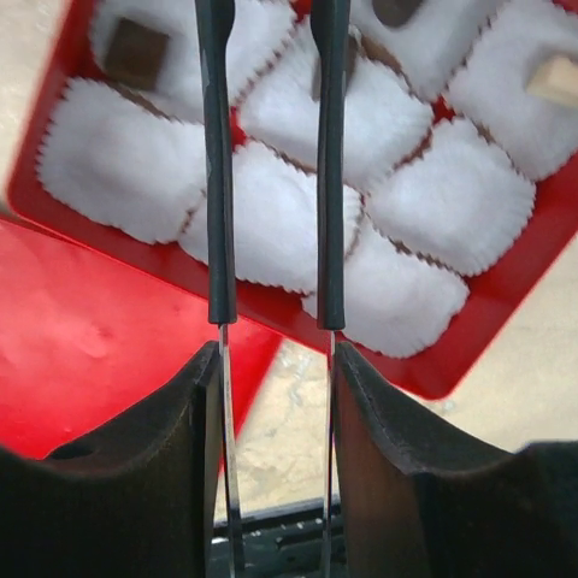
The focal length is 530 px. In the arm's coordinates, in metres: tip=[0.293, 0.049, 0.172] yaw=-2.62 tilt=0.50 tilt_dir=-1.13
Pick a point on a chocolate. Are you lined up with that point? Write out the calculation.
Chocolate: at (134, 57)
Spot straight below the gripper: (269, 214)
Error right in the picture ≈ -0.064 m
Error up in the picture ≈ 0.081 m
Picture right, in the arm's axes = (cos(yaw), sin(yaw)) = (cos(-2.62), sin(-2.62)) = (-0.867, -0.498)
Picture up, in the arm's axes = (-sin(yaw), cos(yaw)) = (0.498, -0.867)
Move = error right * picture right + error up * picture up = -0.064 * (-0.867, -0.498) + 0.081 * (0.498, -0.867) = (0.096, -0.038) m
Target = tip + move = (0.293, 0.049) + (0.096, -0.038) = (0.389, 0.011) m
Distance to move = sqrt(0.096^2 + (-0.038)^2) = 0.103 m
Lined up (within 0.02 m)? 0.103 >= 0.02, so no
